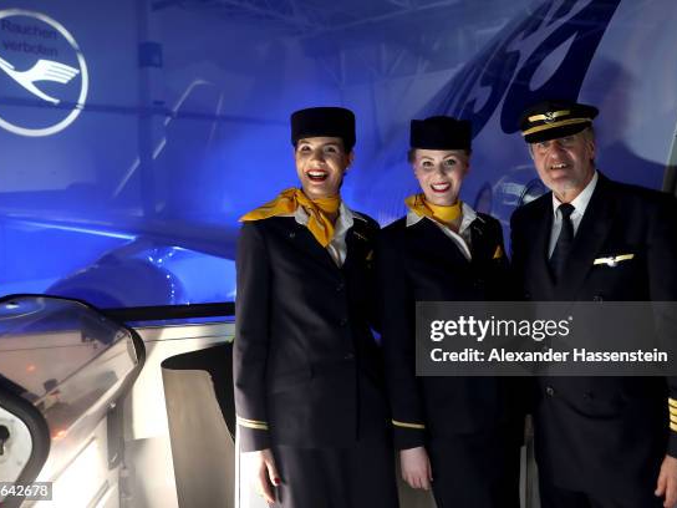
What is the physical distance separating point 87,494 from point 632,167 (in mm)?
2913

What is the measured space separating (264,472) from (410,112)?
1.81 metres

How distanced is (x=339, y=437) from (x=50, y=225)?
1.55 metres

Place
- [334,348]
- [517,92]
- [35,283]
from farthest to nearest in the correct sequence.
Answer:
[517,92] → [35,283] → [334,348]

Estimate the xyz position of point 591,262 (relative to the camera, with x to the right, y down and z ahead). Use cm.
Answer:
(76, 2, 166)

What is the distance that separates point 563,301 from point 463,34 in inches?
64.3

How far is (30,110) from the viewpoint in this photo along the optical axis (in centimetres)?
231

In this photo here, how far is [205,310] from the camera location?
2.54 meters

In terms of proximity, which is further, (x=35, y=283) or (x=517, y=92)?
(x=517, y=92)

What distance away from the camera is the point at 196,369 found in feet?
7.75

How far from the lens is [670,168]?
2.66 meters

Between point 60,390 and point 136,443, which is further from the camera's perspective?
point 136,443

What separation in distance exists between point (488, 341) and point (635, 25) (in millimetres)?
2012

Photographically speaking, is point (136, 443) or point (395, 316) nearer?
point (395, 316)

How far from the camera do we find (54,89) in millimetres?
2343

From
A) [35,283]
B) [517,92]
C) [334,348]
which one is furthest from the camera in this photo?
[517,92]

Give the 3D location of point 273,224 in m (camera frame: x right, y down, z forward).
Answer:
(-0.20, -0.09, 1.73)

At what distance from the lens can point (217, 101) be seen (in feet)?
8.31

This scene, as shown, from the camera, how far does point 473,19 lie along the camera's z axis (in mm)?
2755

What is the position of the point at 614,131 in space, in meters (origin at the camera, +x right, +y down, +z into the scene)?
(1.43, -0.64, 2.86)

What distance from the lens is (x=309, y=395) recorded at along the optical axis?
166cm

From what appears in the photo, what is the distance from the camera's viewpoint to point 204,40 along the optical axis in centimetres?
250

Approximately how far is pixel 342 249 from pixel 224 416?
1027mm
